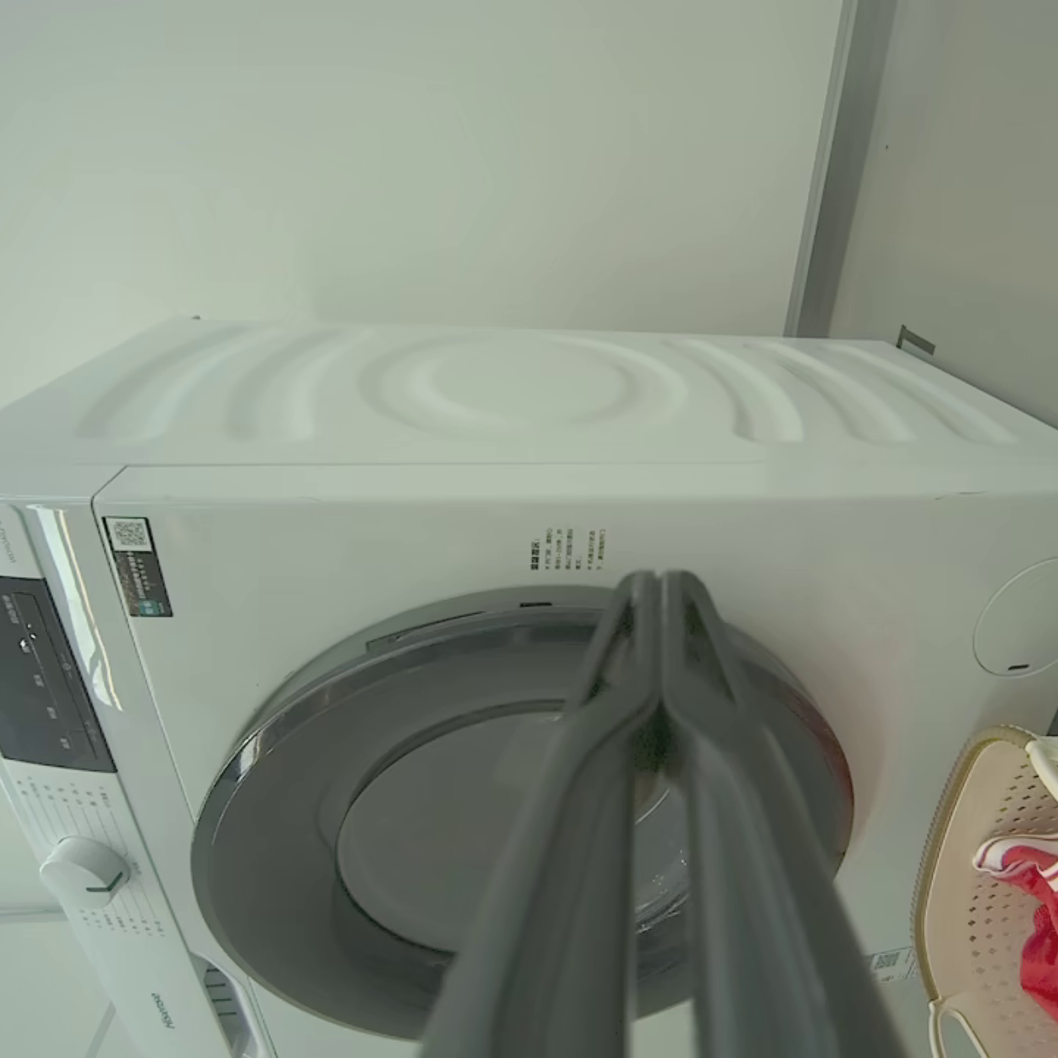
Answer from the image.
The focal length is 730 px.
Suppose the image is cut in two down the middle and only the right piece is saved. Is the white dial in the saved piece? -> no
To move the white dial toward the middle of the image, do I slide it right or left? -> right
